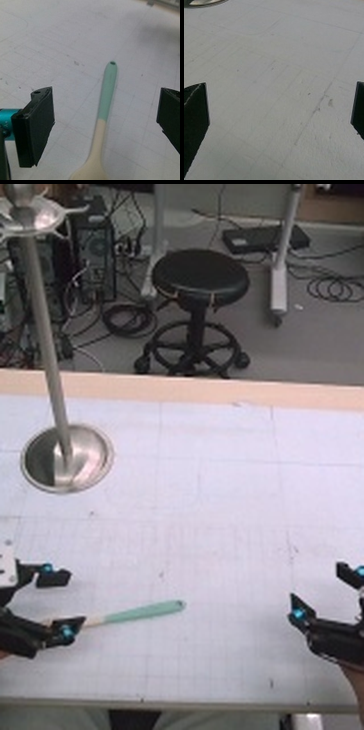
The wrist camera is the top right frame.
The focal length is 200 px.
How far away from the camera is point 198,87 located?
0.293 ft

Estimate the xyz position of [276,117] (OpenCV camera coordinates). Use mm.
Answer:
(2, 27, 201)

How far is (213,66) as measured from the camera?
10.06 inches

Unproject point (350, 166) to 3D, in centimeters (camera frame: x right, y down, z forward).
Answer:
(6.3, 6.3, 16.8)

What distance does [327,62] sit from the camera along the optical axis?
26.4 cm

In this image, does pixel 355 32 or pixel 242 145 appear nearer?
pixel 242 145

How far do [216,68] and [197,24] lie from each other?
13.3cm

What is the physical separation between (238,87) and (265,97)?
0.113 feet

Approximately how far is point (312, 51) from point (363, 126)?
19.9cm

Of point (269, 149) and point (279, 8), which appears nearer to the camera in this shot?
point (269, 149)

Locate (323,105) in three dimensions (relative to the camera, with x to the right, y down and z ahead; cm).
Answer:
(5.2, 1.6, 21.3)

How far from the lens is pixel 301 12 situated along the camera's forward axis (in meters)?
0.37

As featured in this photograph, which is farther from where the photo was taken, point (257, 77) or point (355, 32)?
point (355, 32)

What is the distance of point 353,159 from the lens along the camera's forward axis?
172 millimetres

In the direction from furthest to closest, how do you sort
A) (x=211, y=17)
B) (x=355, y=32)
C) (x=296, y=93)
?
1. (x=211, y=17)
2. (x=355, y=32)
3. (x=296, y=93)

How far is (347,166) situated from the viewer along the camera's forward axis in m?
0.17

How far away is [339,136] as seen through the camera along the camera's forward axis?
0.19m

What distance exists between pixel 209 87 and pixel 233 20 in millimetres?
170

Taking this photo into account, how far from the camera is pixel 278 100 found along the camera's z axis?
21.6cm

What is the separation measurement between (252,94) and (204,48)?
4.76 inches

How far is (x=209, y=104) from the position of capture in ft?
0.69

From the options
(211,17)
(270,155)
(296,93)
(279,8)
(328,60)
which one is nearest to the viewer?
(270,155)

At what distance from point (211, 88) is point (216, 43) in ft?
0.32
